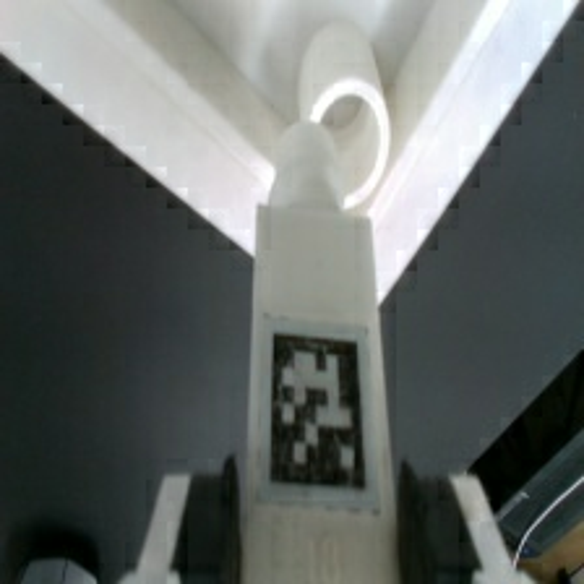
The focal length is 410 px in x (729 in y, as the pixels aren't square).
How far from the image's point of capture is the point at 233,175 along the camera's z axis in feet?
0.528

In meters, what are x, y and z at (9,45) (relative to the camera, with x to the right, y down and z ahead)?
(-0.095, -0.045, 0.135)

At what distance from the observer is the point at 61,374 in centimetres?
23.8

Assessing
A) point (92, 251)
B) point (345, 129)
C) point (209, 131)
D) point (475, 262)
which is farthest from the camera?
point (475, 262)

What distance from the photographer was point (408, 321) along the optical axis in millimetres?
241

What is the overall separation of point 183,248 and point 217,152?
0.201 feet

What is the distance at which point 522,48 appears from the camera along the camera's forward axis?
0.489ft

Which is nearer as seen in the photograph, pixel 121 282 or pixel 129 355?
pixel 121 282

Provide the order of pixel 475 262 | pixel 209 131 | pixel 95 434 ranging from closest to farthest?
pixel 209 131
pixel 475 262
pixel 95 434

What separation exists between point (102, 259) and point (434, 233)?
170 mm

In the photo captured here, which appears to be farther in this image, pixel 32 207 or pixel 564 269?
pixel 564 269

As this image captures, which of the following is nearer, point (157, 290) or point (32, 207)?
point (32, 207)

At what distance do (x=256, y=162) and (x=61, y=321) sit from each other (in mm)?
132

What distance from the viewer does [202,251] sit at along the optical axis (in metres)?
0.209

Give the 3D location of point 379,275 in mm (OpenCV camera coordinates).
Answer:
(38, -3, 189)

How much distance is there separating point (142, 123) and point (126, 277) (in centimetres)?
7.7

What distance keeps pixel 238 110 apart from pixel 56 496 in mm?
225

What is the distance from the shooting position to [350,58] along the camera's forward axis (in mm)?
157

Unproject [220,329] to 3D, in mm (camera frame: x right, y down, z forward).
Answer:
(-43, 13, 232)

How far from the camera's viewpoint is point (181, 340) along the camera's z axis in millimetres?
234

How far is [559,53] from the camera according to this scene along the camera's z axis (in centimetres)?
18.2

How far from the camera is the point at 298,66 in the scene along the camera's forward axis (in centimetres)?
17.3

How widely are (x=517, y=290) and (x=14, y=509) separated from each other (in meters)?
0.340
